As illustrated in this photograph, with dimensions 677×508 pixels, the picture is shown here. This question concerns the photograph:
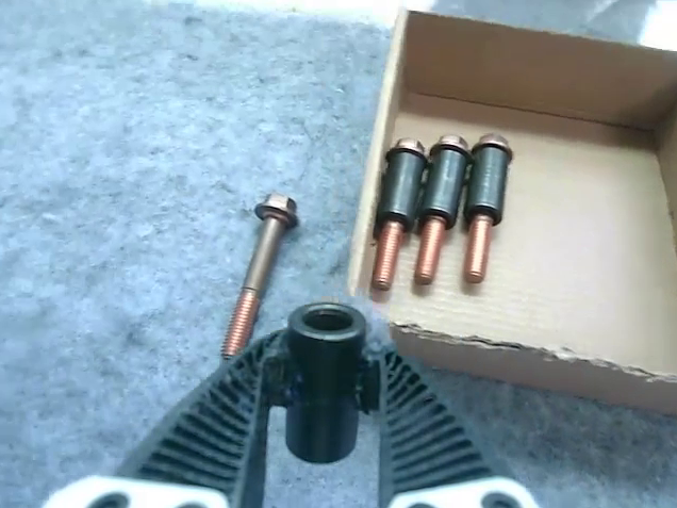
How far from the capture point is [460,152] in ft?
0.739

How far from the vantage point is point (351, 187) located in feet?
0.776

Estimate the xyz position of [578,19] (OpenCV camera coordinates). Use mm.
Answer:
(150, -146, 297)

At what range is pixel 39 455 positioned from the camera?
178 mm

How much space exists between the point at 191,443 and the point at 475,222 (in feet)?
0.535

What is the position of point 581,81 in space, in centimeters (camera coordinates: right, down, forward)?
(12.2, -8.6, 23.8)

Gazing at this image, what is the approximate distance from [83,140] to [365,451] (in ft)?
0.658

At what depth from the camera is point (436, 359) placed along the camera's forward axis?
0.180 meters

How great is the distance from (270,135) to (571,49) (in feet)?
0.496

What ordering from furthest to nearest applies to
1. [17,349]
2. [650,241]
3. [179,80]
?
[179,80]
[650,241]
[17,349]

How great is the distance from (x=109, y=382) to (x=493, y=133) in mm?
200

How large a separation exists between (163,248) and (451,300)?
13.1 centimetres

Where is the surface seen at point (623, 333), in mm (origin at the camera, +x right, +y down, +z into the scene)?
(122, 34, 203)

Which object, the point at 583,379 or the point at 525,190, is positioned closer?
the point at 583,379

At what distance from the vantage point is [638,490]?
0.177 meters

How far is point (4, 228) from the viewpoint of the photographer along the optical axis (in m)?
0.220

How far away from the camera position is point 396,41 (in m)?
0.209

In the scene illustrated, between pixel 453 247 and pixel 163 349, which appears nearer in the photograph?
pixel 163 349

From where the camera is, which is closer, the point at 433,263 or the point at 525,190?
the point at 433,263

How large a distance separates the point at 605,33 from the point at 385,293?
0.227m

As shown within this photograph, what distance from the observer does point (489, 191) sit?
0.216 meters

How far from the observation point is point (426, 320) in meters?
0.204

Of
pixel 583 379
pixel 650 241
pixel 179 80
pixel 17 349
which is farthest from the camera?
pixel 179 80
